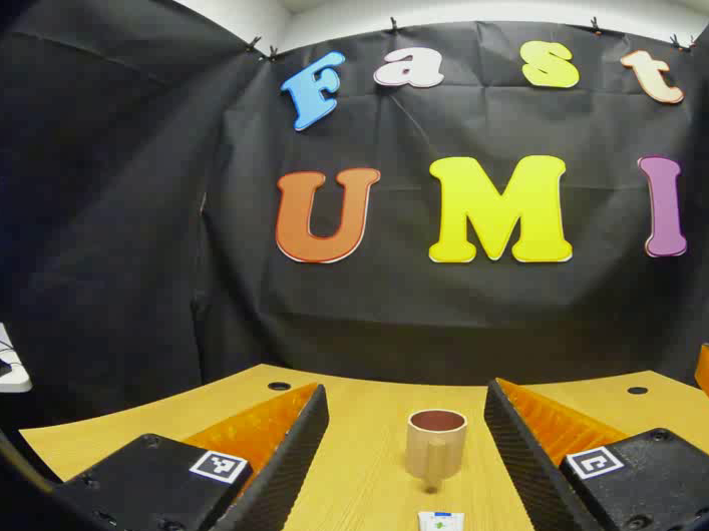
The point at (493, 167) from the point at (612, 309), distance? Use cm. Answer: ~47.1 centimeters
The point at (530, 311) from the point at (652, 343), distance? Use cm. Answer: ~36.2 centimeters
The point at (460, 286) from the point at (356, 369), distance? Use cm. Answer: ~33.4 centimeters
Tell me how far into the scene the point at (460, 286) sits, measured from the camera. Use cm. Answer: Its depth is about 66.5 centimeters.
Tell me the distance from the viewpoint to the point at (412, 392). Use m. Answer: Around 0.621 meters.
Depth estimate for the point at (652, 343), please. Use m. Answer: It's roughly 0.499 meters from the lens.
